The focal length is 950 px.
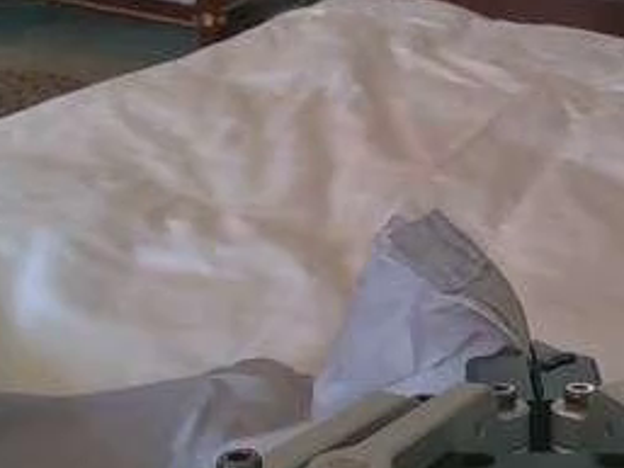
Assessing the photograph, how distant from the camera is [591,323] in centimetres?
62.6

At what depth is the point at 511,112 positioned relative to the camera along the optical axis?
1.065 metres

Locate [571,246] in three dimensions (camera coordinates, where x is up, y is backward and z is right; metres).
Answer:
(-0.010, -0.741, 0.206)

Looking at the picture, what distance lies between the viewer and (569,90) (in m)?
1.182

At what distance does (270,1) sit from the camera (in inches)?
128.58

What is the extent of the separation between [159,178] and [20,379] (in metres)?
0.287

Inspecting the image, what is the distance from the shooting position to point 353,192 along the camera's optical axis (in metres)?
0.810

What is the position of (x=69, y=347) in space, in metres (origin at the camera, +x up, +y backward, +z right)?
(-0.064, -0.585, -0.136)

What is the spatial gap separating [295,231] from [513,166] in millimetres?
283

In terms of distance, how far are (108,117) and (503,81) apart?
0.501 m

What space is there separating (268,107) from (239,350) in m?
0.488

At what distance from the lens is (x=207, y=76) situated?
1.125m

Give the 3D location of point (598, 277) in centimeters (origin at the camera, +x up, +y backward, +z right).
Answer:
(-3.3, -69.0, 21.2)

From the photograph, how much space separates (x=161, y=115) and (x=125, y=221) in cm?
25.6

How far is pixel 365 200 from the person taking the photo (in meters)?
0.799

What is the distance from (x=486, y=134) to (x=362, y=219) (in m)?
0.286

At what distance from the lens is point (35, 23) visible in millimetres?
3877

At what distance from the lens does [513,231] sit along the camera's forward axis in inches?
30.24
